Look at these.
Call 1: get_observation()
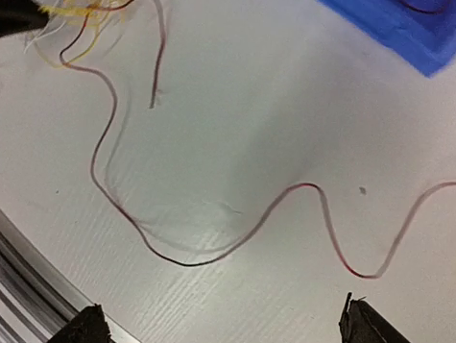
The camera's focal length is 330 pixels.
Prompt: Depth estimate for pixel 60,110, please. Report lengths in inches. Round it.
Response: 11 inches.

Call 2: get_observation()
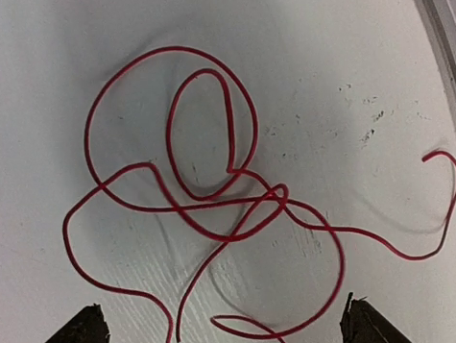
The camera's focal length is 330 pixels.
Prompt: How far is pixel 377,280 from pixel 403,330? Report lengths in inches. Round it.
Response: 2 inches.

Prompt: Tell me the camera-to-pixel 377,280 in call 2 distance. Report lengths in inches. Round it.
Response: 6 inches.

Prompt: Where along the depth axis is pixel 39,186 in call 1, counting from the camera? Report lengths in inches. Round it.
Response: 11 inches.

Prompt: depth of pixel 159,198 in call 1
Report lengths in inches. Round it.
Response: 10 inches.

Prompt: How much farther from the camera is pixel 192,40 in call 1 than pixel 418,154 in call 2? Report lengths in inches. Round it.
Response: 4 inches.

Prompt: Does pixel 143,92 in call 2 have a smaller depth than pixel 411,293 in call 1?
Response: Yep.

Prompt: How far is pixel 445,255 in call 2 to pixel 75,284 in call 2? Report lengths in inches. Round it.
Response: 8 inches.

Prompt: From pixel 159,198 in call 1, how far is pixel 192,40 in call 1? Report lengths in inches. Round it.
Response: 5 inches.

